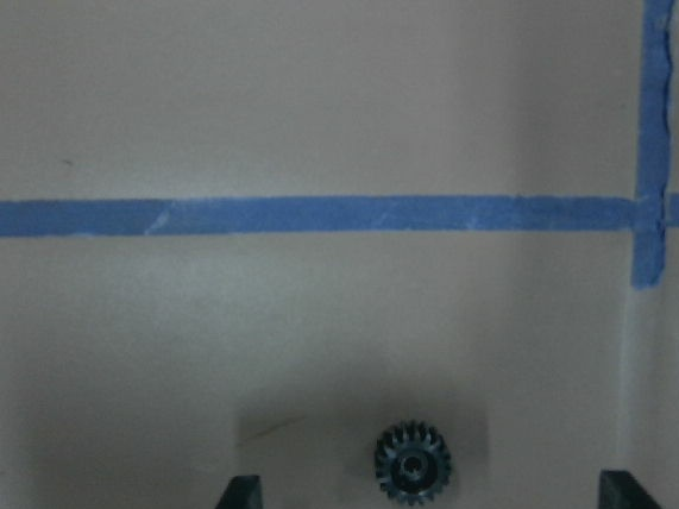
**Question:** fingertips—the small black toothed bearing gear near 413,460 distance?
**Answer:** 0.008 m

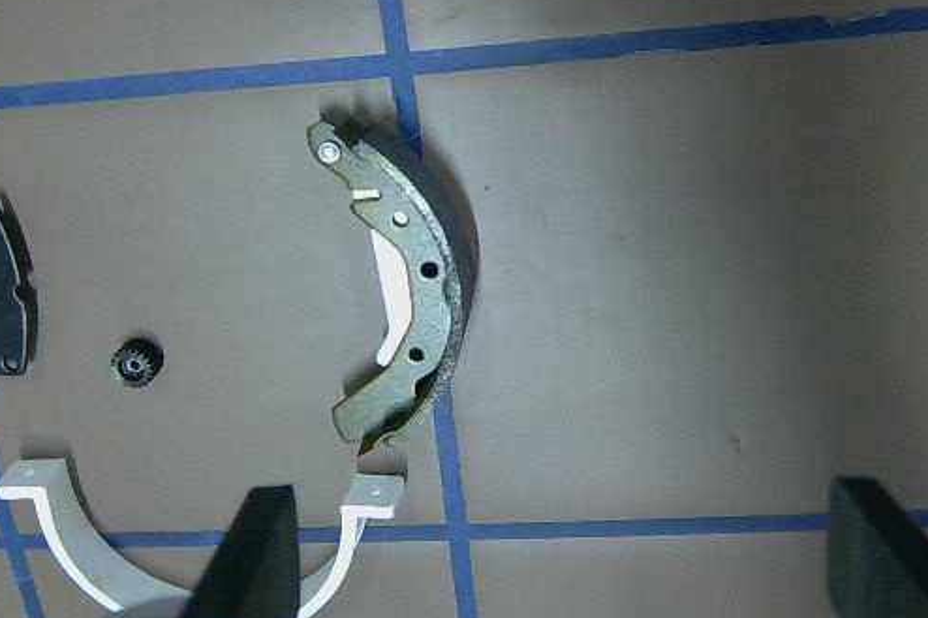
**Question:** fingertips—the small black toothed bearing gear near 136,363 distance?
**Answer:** 0.317 m

